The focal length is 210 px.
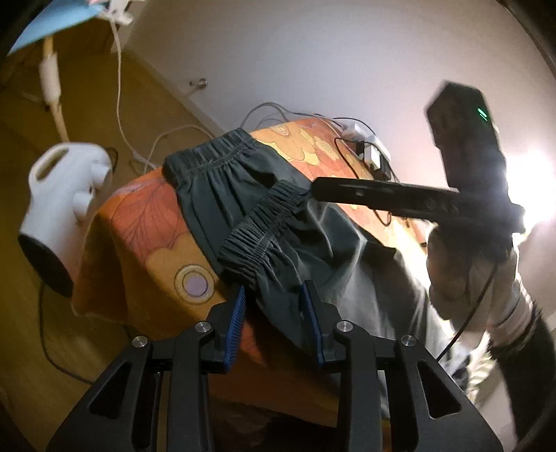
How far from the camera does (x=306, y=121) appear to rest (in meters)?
0.399

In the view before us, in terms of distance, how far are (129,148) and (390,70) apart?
742mm

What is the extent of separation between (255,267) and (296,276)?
0.026 meters

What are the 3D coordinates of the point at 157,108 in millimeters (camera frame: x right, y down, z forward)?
(-417, -434, 586)

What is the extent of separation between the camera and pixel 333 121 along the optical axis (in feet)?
1.726

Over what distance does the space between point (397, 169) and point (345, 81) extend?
11.67 inches

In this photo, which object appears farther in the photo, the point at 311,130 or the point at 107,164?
the point at 311,130

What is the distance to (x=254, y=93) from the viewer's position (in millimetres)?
583

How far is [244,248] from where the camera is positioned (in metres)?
0.124

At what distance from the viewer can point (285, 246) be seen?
0.141 metres

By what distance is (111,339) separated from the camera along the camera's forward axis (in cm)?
27.2

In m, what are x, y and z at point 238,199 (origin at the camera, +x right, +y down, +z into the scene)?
(-0.025, -0.022, 0.148)

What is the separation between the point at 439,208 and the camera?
0.104 meters

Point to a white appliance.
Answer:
[66,188]

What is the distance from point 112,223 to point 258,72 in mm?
663

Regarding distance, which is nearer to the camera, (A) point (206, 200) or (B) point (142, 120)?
(A) point (206, 200)

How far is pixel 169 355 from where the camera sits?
6.4 centimetres

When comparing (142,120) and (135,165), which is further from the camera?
(142,120)
